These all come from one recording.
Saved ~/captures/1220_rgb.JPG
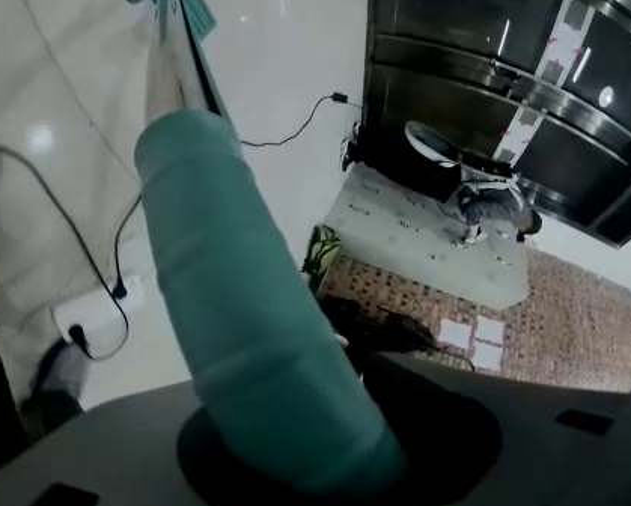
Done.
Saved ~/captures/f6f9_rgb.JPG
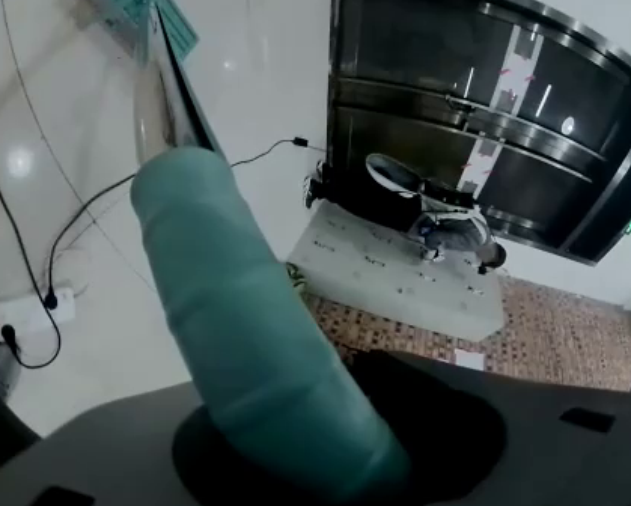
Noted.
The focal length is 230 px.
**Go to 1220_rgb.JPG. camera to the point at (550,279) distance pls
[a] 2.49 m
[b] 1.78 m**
b

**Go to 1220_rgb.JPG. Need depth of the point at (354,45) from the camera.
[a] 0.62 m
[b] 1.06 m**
b

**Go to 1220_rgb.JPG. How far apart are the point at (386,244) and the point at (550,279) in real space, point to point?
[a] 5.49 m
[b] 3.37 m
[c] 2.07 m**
c

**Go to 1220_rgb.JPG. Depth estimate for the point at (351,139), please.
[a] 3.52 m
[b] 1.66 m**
b

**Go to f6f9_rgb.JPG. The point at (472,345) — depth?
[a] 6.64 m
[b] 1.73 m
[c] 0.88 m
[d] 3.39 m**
b

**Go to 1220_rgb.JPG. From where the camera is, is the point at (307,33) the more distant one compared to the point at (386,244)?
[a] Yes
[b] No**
b

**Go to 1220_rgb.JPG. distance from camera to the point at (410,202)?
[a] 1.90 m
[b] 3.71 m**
a

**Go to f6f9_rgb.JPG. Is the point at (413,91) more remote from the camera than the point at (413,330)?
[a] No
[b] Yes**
a

